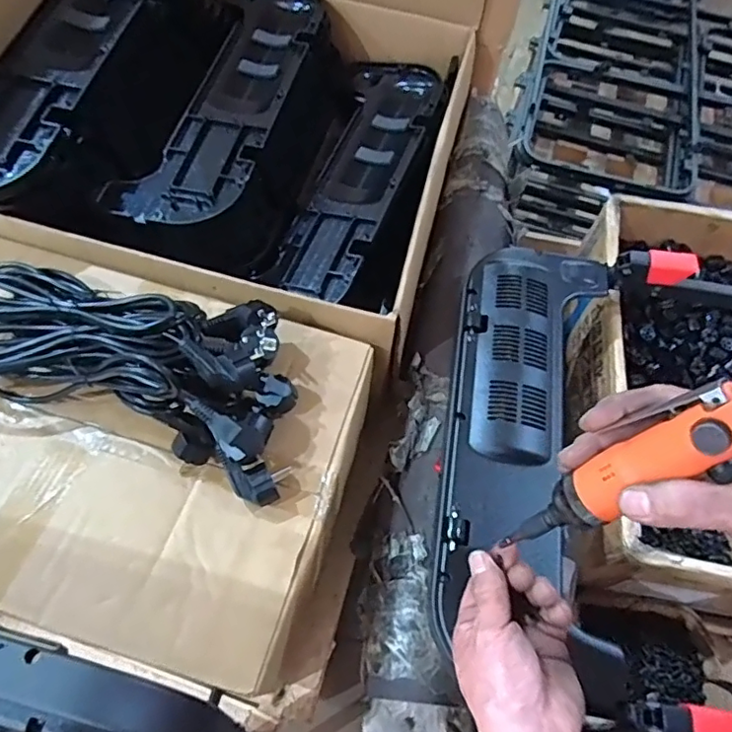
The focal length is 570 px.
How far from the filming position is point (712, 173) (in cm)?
200.6

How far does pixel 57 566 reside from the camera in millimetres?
486

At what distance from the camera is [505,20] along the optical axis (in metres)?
0.860

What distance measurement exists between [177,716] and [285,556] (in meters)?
0.159

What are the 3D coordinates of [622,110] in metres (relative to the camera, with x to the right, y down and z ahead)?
(0.862, -0.858, 1.919)

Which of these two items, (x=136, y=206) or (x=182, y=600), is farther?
(x=136, y=206)

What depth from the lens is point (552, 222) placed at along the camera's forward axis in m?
1.719

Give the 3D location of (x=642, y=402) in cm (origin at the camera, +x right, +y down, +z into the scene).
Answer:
(17.2, 2.2, 35.5)

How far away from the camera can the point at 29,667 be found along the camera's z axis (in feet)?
1.110

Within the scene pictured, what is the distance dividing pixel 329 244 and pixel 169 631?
18.02 inches

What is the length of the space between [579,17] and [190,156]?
2186 millimetres

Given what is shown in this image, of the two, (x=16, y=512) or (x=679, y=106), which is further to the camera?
(x=679, y=106)

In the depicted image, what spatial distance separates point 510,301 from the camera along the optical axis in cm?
64.9

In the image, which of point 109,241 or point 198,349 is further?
point 109,241

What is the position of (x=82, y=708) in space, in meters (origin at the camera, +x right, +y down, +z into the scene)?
(-0.164, 0.198, 0.329)

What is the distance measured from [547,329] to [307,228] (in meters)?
0.325

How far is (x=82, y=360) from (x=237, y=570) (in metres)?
0.239

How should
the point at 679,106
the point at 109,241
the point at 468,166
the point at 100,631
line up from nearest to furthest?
the point at 100,631 → the point at 109,241 → the point at 468,166 → the point at 679,106

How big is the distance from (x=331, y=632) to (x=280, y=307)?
0.403m

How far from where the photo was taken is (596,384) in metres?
0.729

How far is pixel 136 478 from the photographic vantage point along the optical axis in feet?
1.745

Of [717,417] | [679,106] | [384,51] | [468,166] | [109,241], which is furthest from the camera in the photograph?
[679,106]

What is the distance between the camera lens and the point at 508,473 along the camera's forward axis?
22.11 inches
